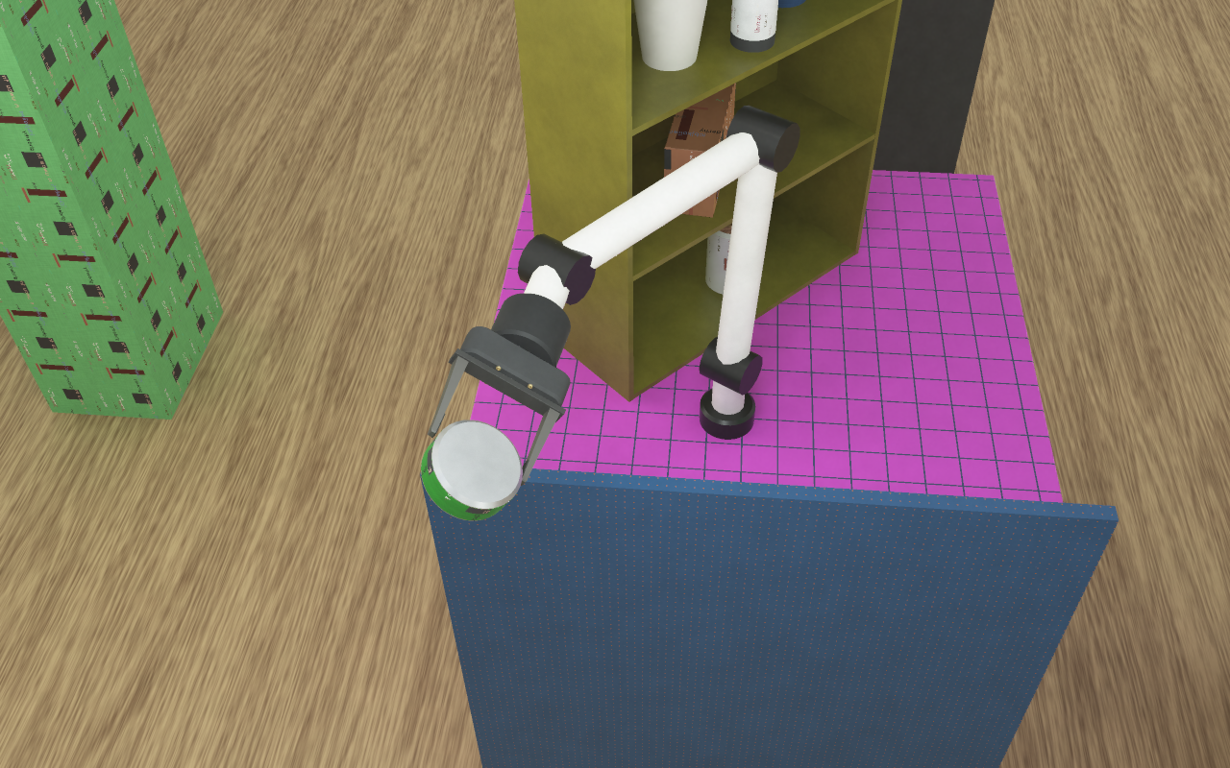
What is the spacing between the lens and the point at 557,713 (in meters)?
1.70

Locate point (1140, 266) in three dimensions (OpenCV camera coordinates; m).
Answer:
(1.365, -0.306, 3.044)

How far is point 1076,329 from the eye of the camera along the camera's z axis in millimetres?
2884

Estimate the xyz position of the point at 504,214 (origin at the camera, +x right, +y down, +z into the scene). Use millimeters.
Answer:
(-304, -469, 3236)

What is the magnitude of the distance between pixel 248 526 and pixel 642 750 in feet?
3.75

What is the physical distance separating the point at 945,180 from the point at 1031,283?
125.0 cm

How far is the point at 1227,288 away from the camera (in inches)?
117.30

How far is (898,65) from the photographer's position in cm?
210.4

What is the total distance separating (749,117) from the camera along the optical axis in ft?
4.01

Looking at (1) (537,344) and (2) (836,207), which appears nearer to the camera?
(1) (537,344)

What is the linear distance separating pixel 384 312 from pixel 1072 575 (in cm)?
200.6

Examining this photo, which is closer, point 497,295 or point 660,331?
point 660,331

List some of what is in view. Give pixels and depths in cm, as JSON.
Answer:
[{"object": "can", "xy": [471, 470], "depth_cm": 100.6}]

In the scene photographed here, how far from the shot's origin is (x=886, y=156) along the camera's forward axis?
224.5cm

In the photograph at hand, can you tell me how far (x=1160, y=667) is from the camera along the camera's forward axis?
2237 millimetres

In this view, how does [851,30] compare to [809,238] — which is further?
[809,238]

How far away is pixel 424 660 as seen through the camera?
89.52 inches

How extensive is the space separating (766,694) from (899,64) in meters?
1.16
